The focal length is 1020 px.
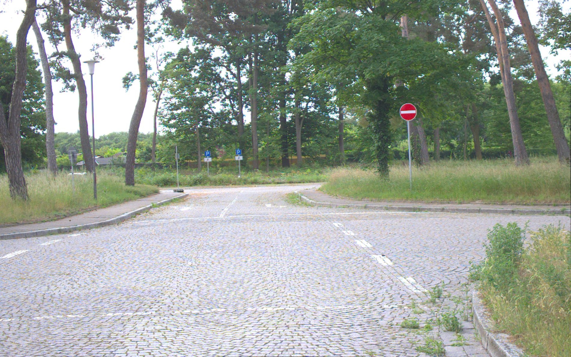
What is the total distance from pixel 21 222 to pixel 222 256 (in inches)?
499

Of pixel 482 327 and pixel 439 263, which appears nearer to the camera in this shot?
pixel 482 327

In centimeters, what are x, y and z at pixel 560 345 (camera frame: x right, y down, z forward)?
(185, 113, 681)

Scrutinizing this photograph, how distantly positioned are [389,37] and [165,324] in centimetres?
2779

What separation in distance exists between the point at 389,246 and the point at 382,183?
20.5 metres

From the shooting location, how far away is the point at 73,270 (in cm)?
1511

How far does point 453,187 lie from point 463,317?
2444 cm

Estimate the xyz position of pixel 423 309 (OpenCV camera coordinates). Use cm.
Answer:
(141, 135, 1025)

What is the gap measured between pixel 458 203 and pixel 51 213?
496 inches

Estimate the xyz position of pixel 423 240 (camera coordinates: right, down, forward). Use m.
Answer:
(2.55, 1.19, 18.59)

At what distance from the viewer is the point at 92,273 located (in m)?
14.6

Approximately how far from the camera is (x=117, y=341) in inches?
345

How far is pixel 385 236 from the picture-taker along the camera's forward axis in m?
19.7

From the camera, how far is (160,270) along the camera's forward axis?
14631mm

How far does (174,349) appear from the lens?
27.5ft

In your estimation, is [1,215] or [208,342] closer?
[208,342]

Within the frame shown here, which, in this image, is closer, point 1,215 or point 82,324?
point 82,324

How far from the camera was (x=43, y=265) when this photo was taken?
15911 millimetres

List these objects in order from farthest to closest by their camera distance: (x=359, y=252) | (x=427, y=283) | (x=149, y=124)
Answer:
(x=149, y=124)
(x=359, y=252)
(x=427, y=283)

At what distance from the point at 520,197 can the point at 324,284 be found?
758 inches

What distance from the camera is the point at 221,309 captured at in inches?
416

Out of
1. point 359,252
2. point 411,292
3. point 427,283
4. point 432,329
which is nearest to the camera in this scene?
point 432,329

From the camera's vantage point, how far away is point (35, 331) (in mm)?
9584
